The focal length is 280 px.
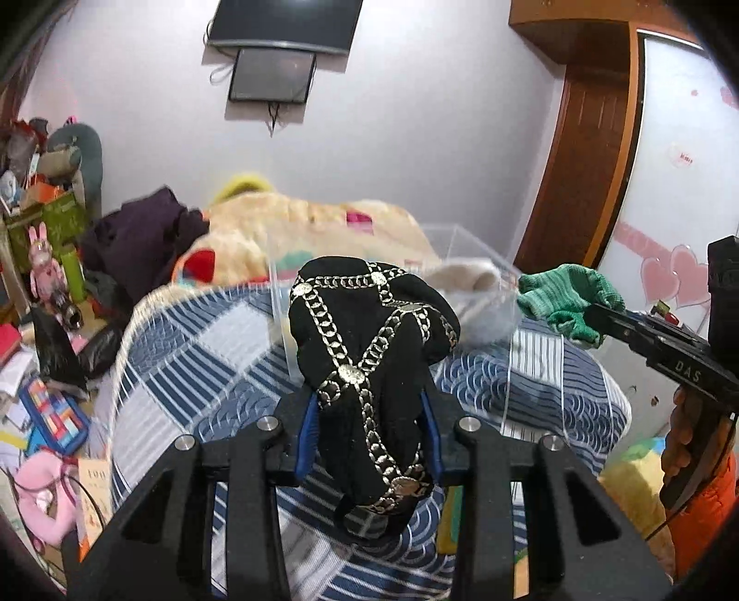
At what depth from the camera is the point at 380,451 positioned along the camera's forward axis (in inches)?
3.28

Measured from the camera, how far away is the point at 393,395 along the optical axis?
9.6 cm

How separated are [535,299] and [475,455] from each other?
14.9cm

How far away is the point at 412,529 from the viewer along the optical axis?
13.9cm

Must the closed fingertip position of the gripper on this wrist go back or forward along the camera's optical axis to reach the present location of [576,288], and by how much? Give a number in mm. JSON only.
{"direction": "forward", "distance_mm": 40}

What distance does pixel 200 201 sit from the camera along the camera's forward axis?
1280 mm

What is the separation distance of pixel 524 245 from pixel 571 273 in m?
2.39

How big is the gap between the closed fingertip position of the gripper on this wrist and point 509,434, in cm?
16.3

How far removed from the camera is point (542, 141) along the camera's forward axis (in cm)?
180.2

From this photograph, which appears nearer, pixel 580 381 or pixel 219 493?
pixel 219 493

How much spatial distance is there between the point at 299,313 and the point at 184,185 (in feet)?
5.14

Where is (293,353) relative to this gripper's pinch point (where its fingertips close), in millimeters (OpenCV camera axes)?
(-60, 8, 84)

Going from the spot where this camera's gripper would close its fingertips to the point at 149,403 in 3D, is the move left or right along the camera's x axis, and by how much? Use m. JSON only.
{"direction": "left", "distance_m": 0.189}

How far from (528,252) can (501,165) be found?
2.560ft

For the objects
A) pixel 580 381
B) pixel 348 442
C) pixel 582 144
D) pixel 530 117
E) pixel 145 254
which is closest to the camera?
pixel 348 442

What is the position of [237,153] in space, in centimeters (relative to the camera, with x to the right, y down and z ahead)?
(-69.2, -75.8, 122.2)

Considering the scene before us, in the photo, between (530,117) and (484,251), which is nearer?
(484,251)

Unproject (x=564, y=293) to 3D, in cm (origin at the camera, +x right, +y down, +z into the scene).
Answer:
(14.1, -0.4, 17.2)

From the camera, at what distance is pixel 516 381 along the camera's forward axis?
25.7 cm

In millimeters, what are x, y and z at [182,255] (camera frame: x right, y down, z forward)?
(-446, -104, 562)

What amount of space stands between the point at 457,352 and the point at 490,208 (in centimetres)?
208.0

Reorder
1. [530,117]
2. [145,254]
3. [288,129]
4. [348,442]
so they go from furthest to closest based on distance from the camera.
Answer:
[530,117], [288,129], [145,254], [348,442]

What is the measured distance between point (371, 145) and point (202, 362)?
155.9cm

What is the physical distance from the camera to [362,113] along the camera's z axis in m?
1.33

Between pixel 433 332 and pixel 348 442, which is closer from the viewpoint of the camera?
pixel 348 442

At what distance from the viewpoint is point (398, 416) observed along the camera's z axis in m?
0.09

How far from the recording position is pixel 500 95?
147.6 cm
